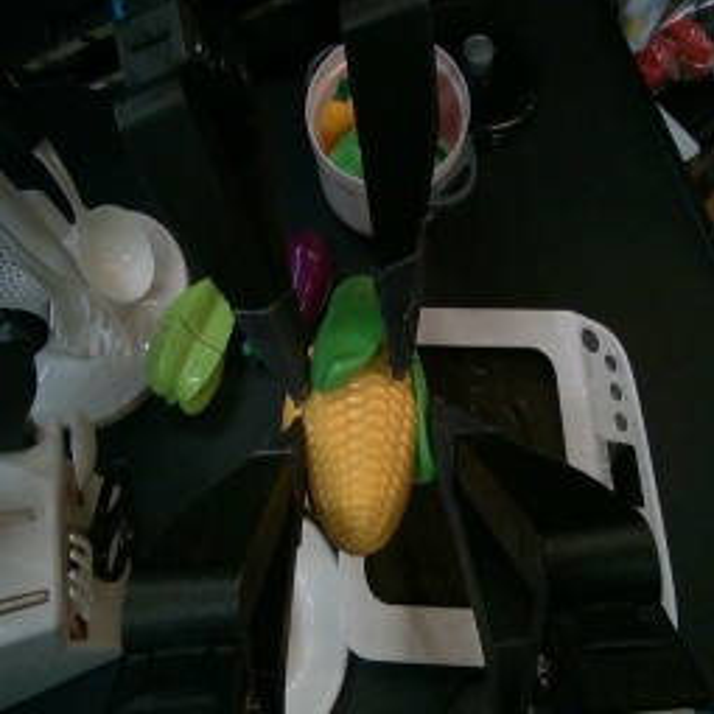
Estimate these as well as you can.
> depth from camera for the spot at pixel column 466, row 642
22.2 centimeters
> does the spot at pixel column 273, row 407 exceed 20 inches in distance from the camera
no
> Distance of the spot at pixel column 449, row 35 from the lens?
40.3 centimeters
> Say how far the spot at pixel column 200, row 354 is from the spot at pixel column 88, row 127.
24.4 centimeters
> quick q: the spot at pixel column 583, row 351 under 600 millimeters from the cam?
yes
